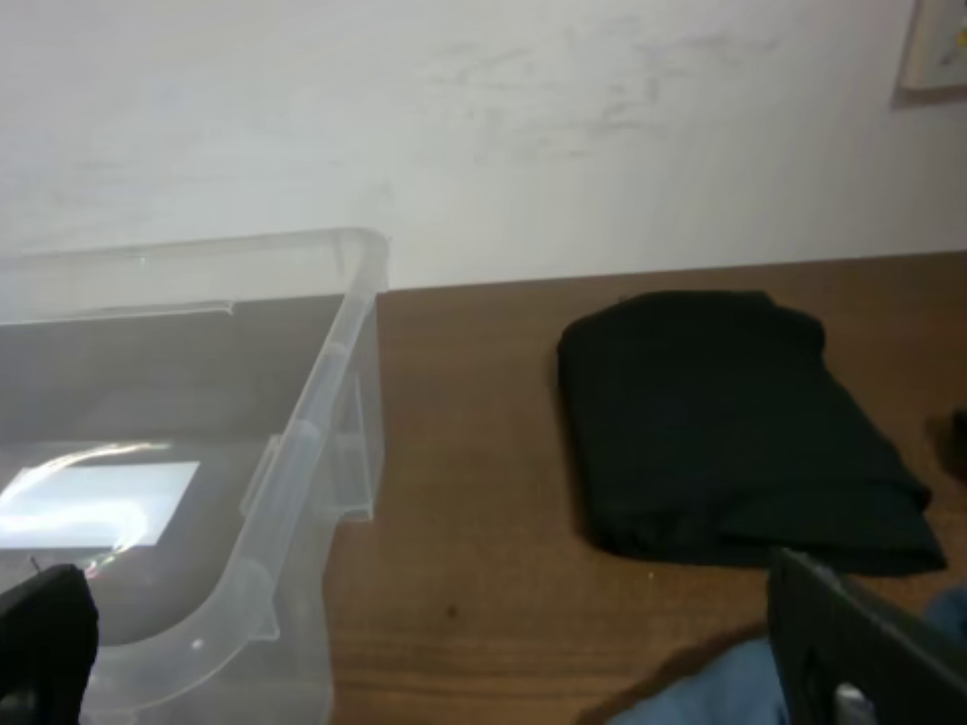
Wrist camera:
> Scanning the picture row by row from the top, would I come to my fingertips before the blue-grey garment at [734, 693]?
Yes.
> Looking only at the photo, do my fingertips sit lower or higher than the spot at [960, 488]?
The fingertips are lower in the photo.
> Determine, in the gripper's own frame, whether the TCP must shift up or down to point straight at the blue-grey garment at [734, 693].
Shift down.
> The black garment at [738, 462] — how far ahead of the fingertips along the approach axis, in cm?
Around 20.5 centimeters forward.
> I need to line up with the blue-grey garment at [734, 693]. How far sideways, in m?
It comes to 0.115 meters to the right.
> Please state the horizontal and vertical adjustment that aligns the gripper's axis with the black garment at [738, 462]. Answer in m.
You'd move 0.167 meters to the right and 0.111 meters down.
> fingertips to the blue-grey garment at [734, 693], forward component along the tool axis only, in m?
Around 0.087 meters forward.
